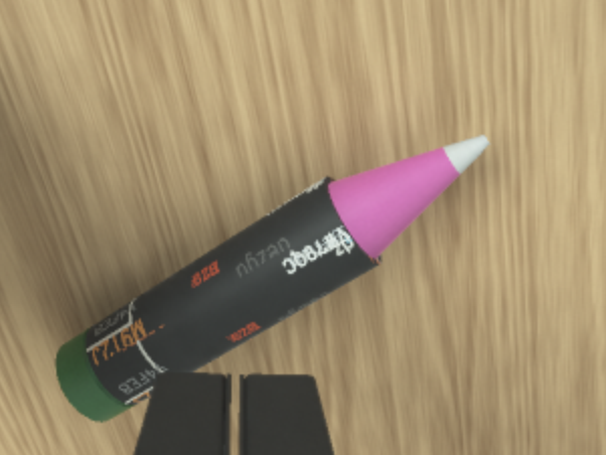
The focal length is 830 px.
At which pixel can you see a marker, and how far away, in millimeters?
[254,280], 147 millimeters

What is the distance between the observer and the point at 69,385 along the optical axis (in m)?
0.16

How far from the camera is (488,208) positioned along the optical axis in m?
0.16

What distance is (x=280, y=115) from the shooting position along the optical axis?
15.0 cm

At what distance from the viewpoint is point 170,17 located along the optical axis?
0.458 feet

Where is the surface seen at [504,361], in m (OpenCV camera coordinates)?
(0.043, 0.029, 0.183)

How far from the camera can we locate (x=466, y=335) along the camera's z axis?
178 millimetres

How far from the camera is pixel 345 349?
0.588 feet

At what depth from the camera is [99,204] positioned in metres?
0.16

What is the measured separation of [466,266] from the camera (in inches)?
6.66

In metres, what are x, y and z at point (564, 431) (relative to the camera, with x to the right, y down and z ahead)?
(0.059, 0.047, 0.194)
